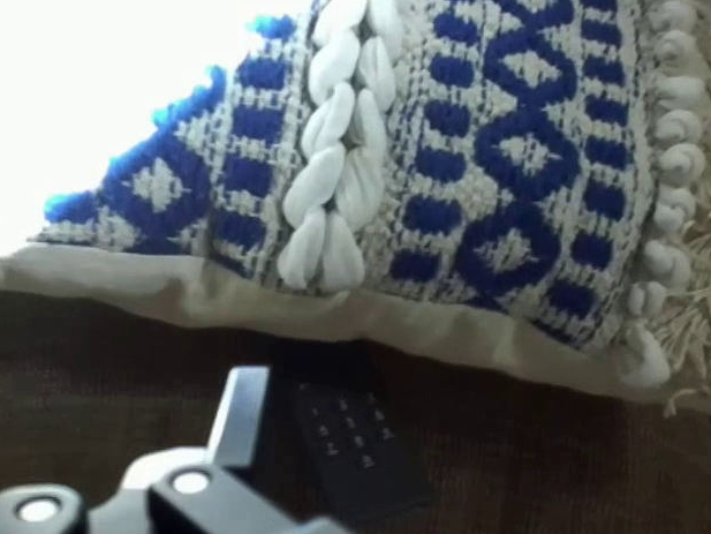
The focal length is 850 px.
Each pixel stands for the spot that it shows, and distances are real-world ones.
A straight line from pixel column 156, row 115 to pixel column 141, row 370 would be 14.6 centimeters long.
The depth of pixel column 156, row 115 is 29.0 centimeters.
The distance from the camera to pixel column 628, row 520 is 41.2 centimeters.
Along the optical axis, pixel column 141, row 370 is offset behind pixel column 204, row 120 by 9.8 centimeters.
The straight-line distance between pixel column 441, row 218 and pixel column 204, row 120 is 8.9 centimeters.
